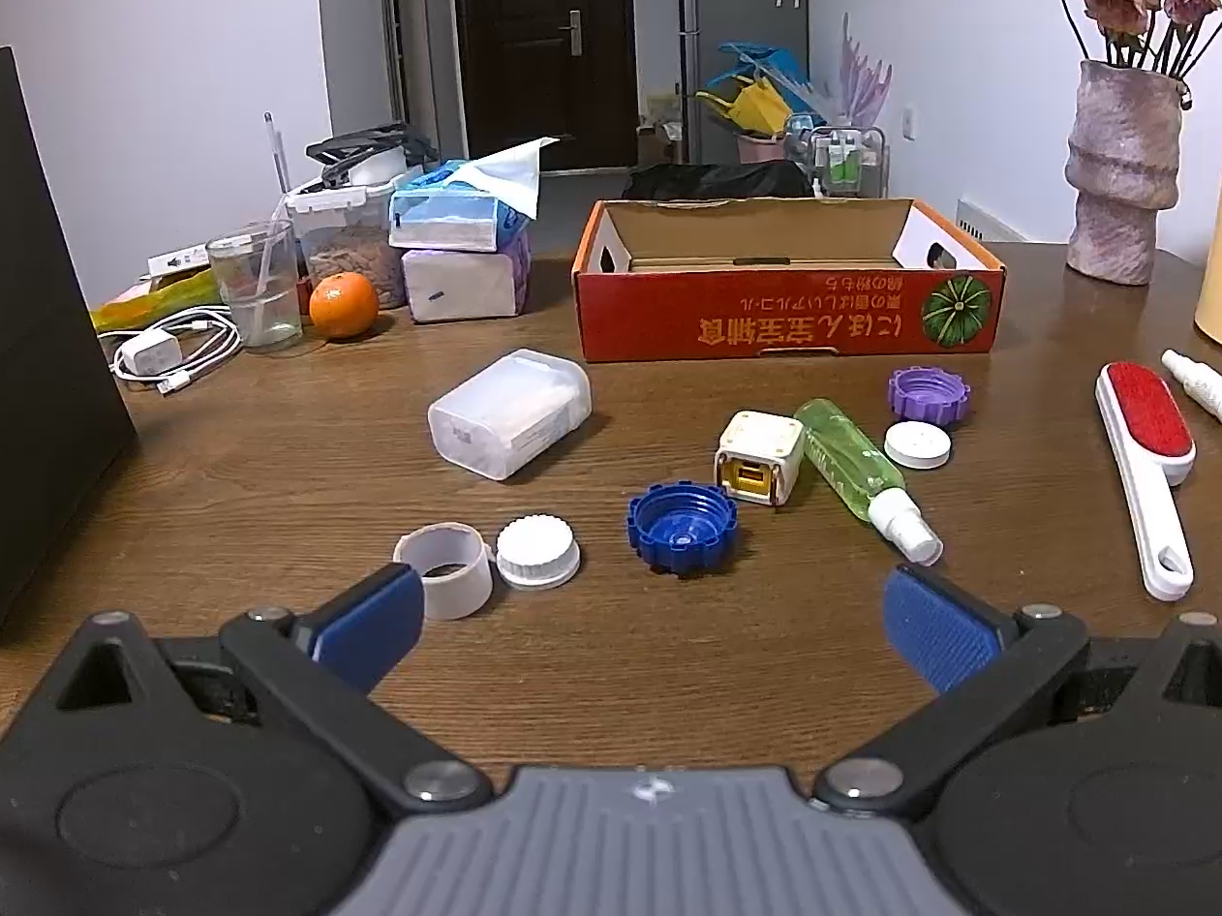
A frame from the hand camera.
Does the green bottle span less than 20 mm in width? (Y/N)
N
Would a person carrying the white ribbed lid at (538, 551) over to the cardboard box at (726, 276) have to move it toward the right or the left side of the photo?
Right
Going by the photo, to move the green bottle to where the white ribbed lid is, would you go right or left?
Left
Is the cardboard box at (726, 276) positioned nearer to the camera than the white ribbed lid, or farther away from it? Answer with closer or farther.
Farther
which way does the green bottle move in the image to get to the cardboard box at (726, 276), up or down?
Up
